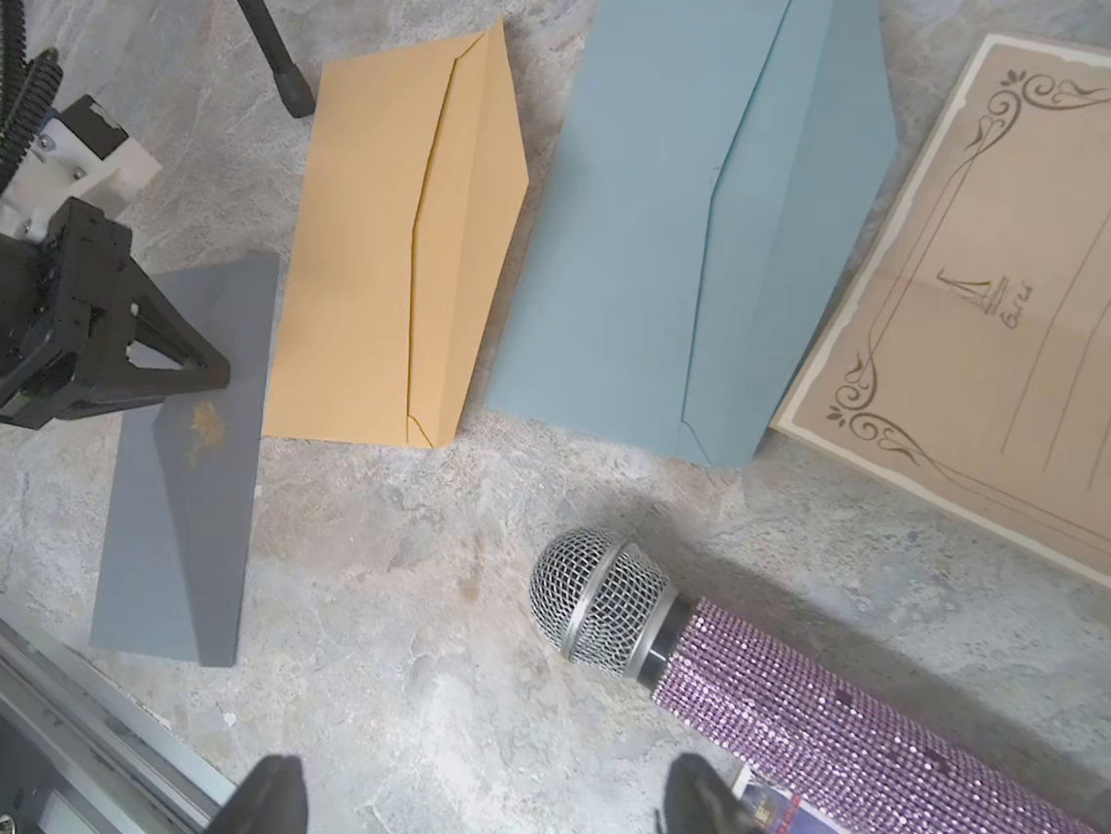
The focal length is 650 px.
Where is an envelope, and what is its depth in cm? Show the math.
Pixel: (721, 162)
Opposite edges: (560, 143), (860, 230)
Span in pixels = √((860 - 560)² + (230 - 143)²) = 312 px
True span ≈ 14.3 cm
Depth = focal length × true span / span in pixels = 650 × 14.3 / 312 = 29.8 cm
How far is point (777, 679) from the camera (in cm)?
22.3
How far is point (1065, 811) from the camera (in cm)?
21.2
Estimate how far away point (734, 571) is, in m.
0.264
